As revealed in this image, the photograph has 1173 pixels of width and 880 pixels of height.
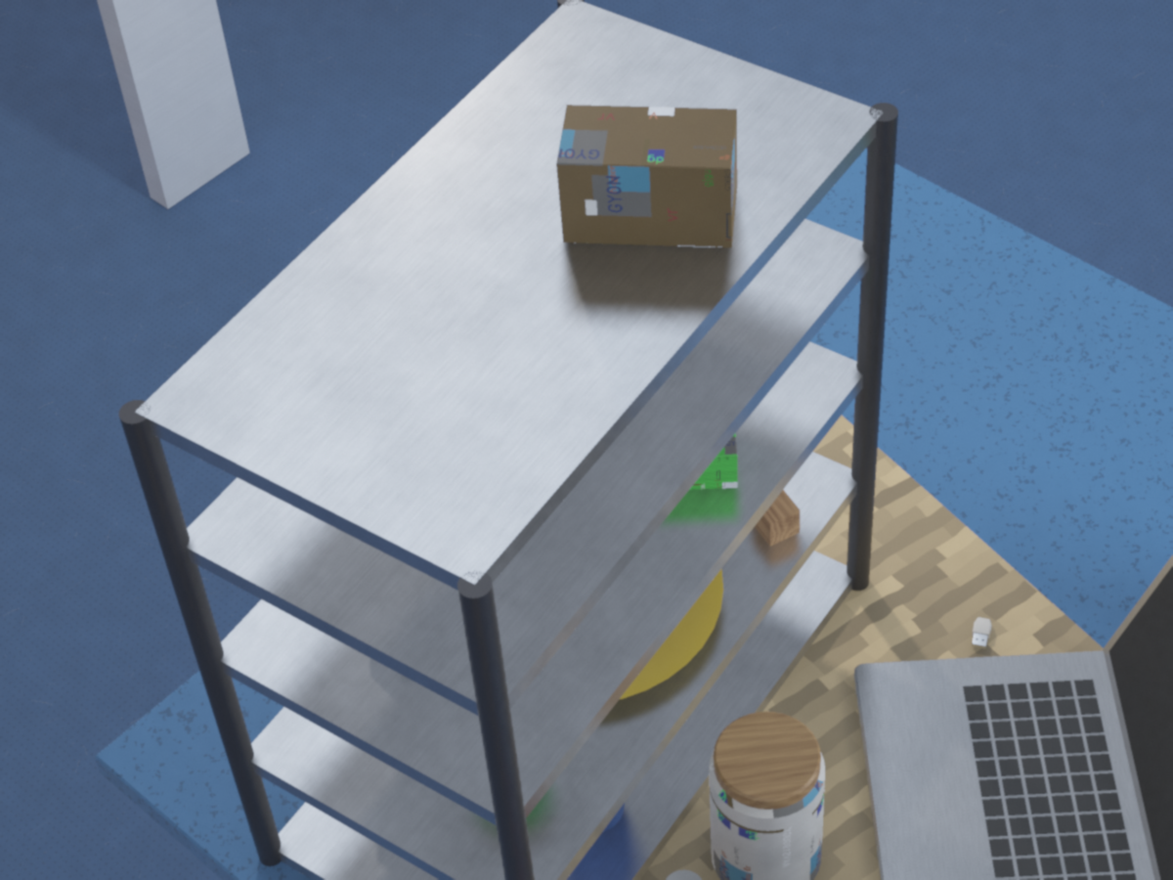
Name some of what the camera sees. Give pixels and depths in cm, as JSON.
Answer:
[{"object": "USB stick", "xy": [981, 633], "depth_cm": 194.0}, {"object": "jar", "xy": [766, 799], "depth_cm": 167.3}]

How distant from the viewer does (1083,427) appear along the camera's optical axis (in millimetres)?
2103

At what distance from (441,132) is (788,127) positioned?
0.250 metres

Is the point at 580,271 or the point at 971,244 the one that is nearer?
the point at 580,271

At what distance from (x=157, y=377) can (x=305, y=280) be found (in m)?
1.959

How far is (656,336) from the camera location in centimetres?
145.2

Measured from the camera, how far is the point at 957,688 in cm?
189.7

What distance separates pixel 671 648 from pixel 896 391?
0.502m

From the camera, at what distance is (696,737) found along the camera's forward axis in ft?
6.149

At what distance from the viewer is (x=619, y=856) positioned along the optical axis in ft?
5.910

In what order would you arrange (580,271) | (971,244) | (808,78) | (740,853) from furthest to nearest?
(808,78) → (971,244) → (740,853) → (580,271)

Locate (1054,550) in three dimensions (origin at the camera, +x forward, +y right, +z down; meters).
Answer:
(2.006, 0.424, 0.101)

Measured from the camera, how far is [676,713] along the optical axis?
173.2 cm

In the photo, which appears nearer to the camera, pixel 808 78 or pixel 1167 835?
pixel 1167 835

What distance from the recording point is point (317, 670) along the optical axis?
1615 millimetres

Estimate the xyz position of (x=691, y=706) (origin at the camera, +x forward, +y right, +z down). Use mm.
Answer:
(1743, 83, 210)

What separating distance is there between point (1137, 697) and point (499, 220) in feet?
2.309

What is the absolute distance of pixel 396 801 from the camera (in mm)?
1692
